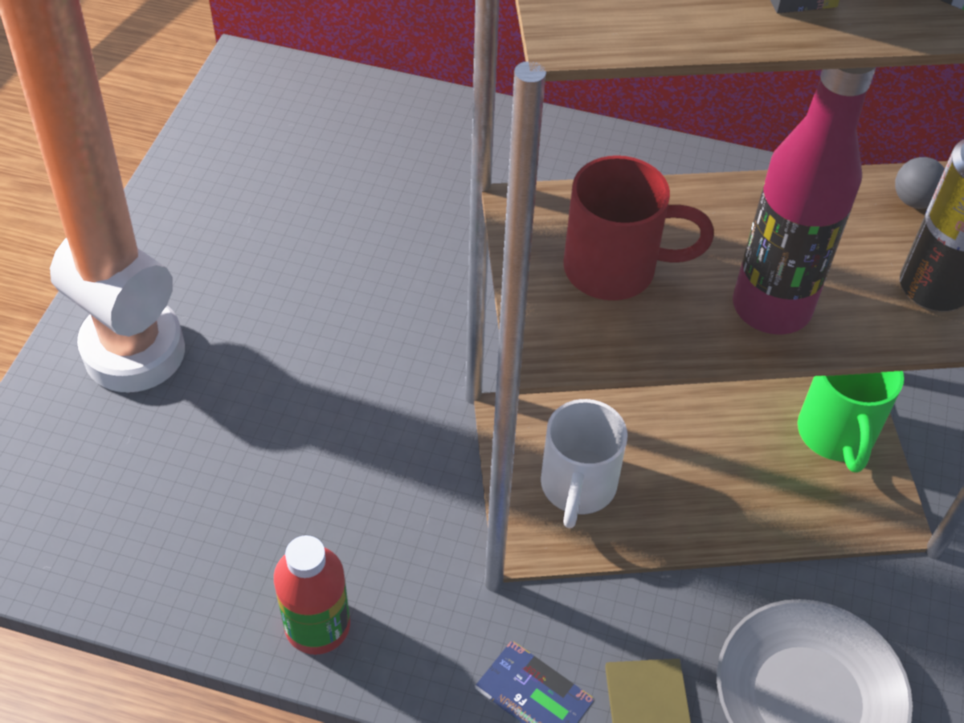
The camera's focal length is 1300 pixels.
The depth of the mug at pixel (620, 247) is 91 cm.
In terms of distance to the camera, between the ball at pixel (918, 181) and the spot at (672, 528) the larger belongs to the spot at (672, 528).
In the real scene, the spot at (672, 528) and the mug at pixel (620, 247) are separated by 36 cm, point to point.
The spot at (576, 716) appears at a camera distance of 107 cm.
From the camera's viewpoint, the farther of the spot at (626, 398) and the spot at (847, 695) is the spot at (626, 398).
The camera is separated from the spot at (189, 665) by 109 cm.
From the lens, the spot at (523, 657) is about 110 cm away.
